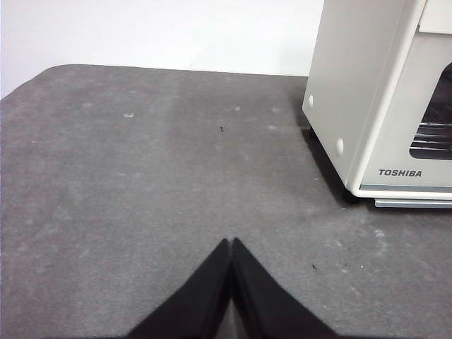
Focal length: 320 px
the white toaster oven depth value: 26.1 centimeters
